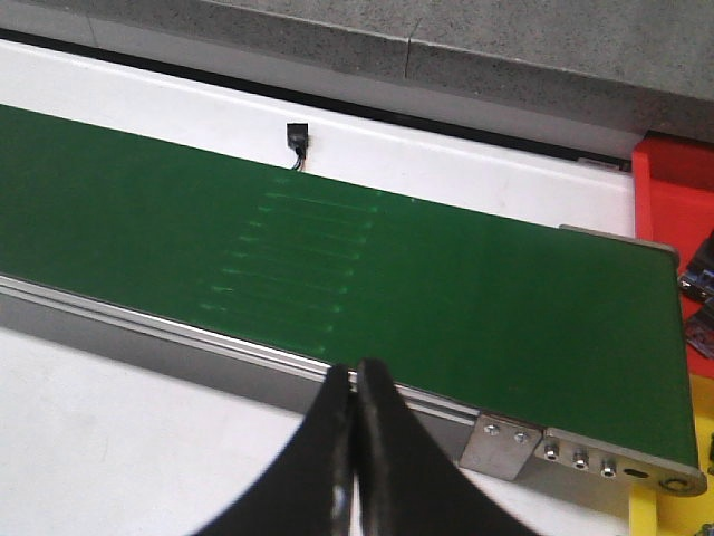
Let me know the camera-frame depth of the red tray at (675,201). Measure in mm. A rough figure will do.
499mm.

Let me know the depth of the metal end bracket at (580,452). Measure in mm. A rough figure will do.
280mm.

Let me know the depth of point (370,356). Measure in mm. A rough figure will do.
307mm.

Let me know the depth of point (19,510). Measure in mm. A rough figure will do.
314mm.

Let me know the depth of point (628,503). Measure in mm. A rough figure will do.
322mm.

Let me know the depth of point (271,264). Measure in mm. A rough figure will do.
348mm.

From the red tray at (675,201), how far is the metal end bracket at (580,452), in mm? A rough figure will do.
316mm.

